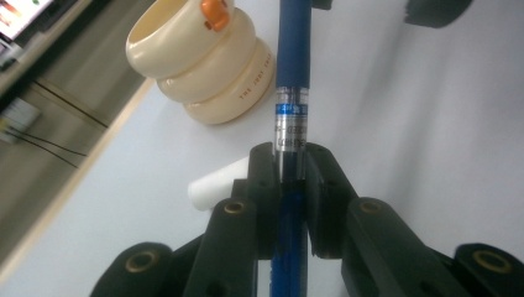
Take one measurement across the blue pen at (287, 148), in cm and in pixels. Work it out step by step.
True size ≈ 1.1 cm
Endpoints: (274, 148), (304, 148)
Apparent size = 304 - 274 = 30 px
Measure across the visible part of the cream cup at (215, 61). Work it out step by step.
True size ≈ 9.2 cm
Endpoints: (174, 99), (254, 27)
Apparent size = sqrt((254 - 174)^2 + (99 - 27)^2) = 108 px
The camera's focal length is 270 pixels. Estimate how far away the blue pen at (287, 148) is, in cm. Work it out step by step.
Distance from the camera = focal length * true size / apparent size = 270 * 1.1 / 30 = 9.9 cm
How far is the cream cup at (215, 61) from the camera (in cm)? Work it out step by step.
Distance from the camera = focal length * true size / apparent size = 270 * 9.2 / 108 = 23.0 cm
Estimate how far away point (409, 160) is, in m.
0.15
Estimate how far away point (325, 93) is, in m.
0.21
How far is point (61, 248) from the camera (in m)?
0.29
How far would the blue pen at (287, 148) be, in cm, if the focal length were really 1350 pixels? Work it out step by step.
Distance from the camera = focal length * true size / apparent size = 1350 * 1.1 / 30 = 49.5 cm
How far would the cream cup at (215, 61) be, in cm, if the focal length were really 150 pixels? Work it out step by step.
Distance from the camera = focal length * true size / apparent size = 150 * 9.2 / 108 = 12.8 cm
